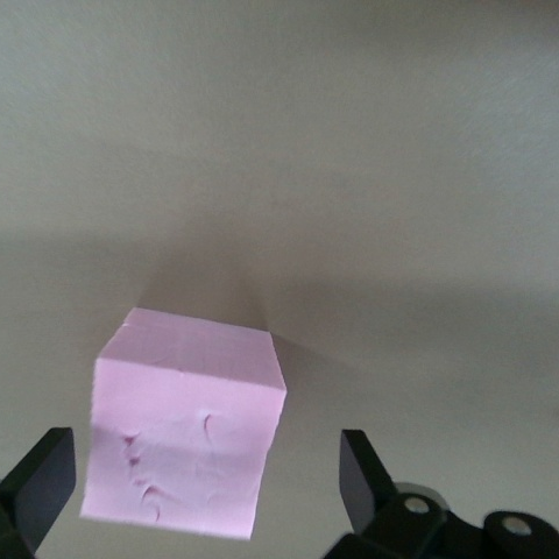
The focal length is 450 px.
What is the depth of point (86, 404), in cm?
20.9
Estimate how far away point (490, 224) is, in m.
0.194
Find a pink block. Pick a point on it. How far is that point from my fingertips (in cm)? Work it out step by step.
Where the fingertips would meet: at (207, 455), depth ≈ 16.4 cm
Pink block: at (189, 395), depth ≈ 14.3 cm
Ahead = object depth − fingertip depth = 14.3 − 16.4 = -2.1 cm
Right of the fingertips ≈ -0.4 cm
Down from the fingertips ≈ -2.7 cm
Distance = √(ahead² + right² + down²) = √((-2.1)² + (-0.4)² + (-2.7)²) = 3.4 cm
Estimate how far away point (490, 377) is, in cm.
21.0
